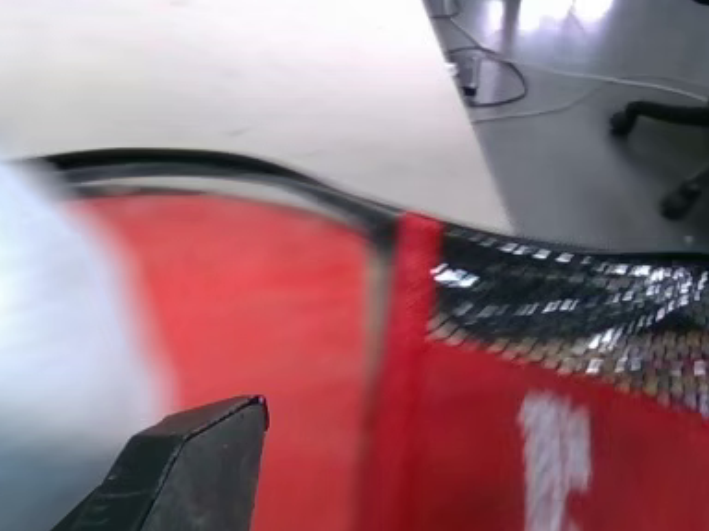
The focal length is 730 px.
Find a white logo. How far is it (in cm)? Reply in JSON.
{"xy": [556, 434], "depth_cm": 16.8}
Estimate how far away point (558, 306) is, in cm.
19.3
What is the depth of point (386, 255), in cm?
20.1
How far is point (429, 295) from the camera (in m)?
0.192
